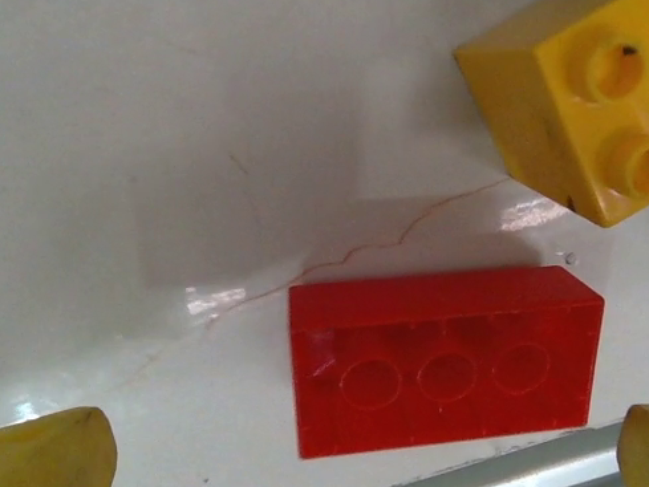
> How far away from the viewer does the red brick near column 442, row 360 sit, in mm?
About 106 mm
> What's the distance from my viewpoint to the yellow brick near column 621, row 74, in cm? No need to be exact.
About 7 cm
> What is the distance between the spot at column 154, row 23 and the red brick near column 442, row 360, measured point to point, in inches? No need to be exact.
About 3 in
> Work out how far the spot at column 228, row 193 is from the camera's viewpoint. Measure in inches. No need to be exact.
About 4 in
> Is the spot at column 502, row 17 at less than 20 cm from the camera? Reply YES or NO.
YES
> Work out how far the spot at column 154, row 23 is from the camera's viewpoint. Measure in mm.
About 100 mm
